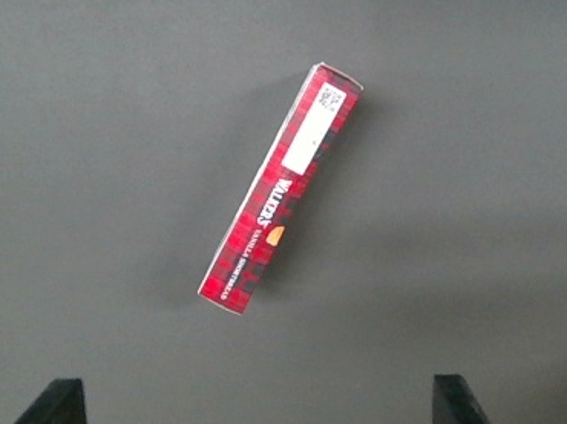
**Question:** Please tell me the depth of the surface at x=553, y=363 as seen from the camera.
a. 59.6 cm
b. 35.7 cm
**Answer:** a

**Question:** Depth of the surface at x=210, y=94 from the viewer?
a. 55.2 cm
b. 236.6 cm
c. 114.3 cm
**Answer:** a

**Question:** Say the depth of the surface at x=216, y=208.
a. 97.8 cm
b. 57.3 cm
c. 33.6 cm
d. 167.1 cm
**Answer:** b

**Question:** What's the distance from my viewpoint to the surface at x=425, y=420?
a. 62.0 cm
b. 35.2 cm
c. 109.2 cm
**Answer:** a

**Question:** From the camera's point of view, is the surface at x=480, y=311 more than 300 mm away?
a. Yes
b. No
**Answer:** a

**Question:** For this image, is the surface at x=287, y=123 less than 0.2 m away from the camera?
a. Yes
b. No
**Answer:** b

